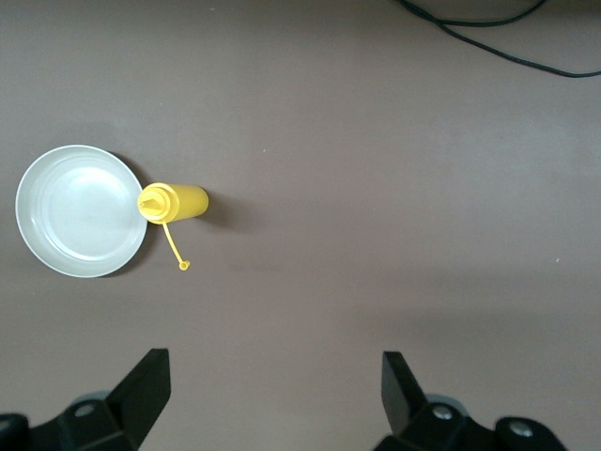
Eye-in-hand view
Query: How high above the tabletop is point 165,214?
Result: roughly 0.15 meters
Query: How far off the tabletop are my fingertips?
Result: roughly 0.40 meters
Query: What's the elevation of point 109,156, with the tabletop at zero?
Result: roughly 0.03 meters
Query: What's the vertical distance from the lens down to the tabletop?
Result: roughly 0.56 meters
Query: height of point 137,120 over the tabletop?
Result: roughly 0.00 meters
